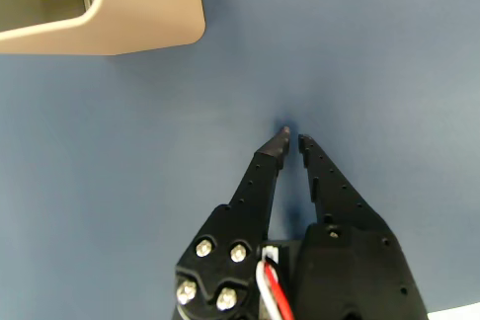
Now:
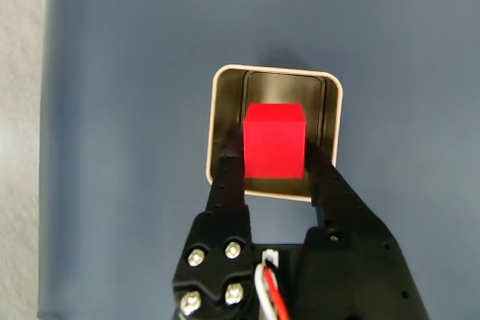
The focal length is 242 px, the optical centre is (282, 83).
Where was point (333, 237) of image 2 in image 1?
on the gripper
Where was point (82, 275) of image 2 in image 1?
out of view
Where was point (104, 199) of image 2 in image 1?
out of view
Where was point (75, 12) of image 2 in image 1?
out of view
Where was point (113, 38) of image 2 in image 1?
out of view
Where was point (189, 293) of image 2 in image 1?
on the gripper
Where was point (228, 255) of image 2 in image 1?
on the gripper
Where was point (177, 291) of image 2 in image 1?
on the gripper
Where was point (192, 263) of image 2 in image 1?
on the gripper
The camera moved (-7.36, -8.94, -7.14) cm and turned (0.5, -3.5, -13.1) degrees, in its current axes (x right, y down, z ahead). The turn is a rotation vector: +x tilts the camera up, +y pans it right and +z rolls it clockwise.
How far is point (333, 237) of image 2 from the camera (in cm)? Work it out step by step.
In image 1: it moves with the camera, so can't triangulate
Estimated depth ≈ 8.0 cm
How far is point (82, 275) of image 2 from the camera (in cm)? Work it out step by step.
In image 1: out of view, so can't triangulate
Estimated depth ≈ 23.0 cm
